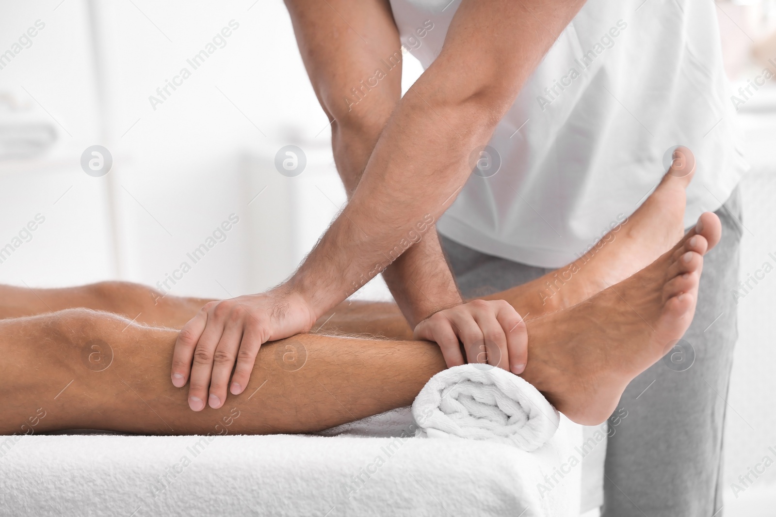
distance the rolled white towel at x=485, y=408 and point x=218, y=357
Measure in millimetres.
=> 275 millimetres
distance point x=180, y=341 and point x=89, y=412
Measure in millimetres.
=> 126 millimetres
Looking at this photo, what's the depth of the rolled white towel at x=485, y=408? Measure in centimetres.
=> 88 centimetres
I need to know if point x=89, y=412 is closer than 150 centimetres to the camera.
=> yes
